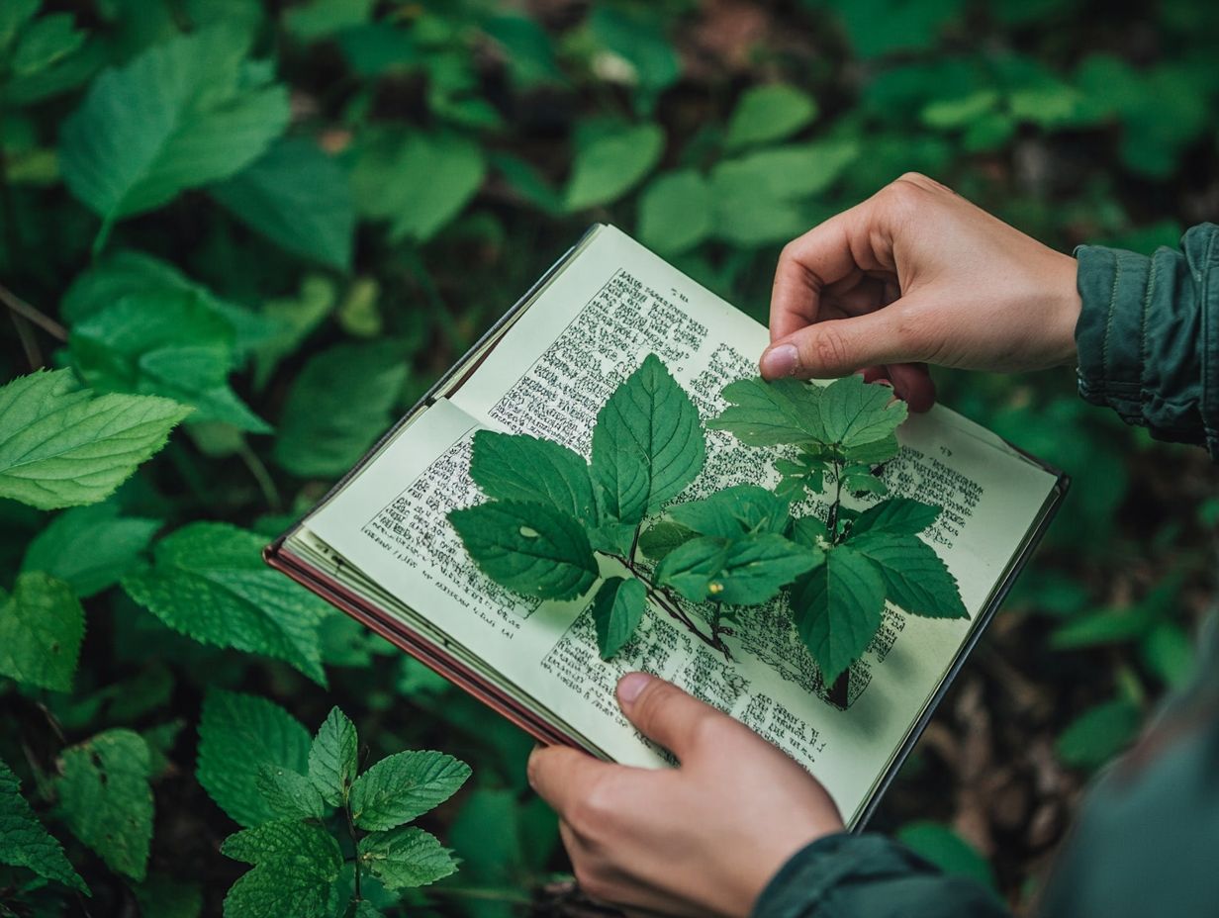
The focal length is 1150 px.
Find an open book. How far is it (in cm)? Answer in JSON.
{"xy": [553, 640], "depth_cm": 38.7}
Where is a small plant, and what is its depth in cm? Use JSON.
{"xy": [715, 530], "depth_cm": 38.2}
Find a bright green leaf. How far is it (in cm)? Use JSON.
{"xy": [230, 596], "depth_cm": 44.4}
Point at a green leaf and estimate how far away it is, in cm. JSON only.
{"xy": [169, 125], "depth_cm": 54.5}
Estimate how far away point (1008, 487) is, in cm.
43.9
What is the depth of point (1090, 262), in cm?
44.7
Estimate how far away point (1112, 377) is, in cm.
44.6
